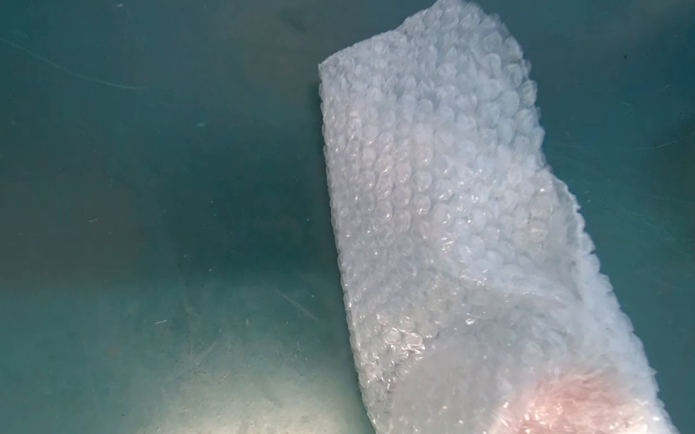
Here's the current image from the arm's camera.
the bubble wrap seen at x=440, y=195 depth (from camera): 0.18 m
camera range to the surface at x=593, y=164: 0.30 m
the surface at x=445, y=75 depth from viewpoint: 0.19 m
